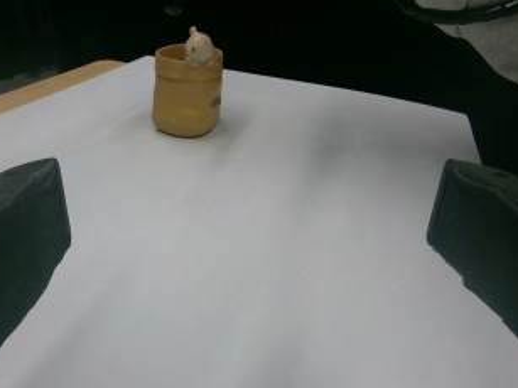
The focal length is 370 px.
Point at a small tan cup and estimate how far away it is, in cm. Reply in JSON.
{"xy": [189, 85], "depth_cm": 36.0}
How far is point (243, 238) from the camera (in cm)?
26.2
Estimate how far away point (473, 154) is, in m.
0.397
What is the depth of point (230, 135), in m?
0.401
